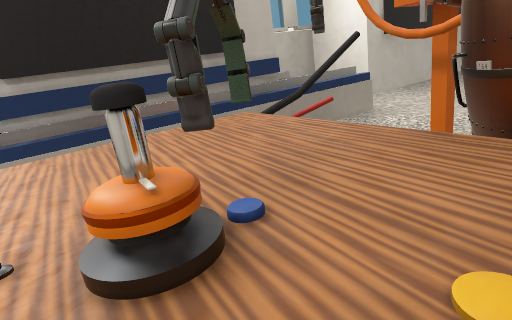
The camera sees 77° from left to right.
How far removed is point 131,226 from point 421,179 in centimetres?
42.2

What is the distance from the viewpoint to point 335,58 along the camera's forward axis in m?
4.115

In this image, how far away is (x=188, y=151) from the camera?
2.877 feet

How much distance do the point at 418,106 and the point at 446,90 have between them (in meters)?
3.478

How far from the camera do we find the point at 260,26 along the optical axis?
428.2cm

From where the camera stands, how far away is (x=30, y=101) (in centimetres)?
303.2

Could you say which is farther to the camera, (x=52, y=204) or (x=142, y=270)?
(x=52, y=204)

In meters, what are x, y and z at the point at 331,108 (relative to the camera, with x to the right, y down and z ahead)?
(1.142, -0.779, 4.911)

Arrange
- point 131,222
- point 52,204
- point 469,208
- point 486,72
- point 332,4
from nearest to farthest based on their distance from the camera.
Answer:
1. point 131,222
2. point 469,208
3. point 52,204
4. point 486,72
5. point 332,4

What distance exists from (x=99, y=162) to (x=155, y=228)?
0.658m

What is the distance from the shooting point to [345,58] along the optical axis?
7247mm

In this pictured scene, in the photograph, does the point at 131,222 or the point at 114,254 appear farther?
the point at 114,254

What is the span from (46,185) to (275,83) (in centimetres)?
398.4

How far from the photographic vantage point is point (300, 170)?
61.5cm

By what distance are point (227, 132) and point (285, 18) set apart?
297.78 inches

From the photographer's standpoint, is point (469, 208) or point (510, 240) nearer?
point (510, 240)

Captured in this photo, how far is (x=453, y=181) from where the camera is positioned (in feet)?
1.576

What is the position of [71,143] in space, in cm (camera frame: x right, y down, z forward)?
(-176.2, -15.8, 310.0)

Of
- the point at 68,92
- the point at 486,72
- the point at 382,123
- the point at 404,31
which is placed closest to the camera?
the point at 486,72

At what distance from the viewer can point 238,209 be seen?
0.454 meters

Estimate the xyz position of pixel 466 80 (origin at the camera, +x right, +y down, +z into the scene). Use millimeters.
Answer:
(513, -194, 792)

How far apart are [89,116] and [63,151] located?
0.453 m

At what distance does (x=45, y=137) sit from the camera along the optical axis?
3.137m
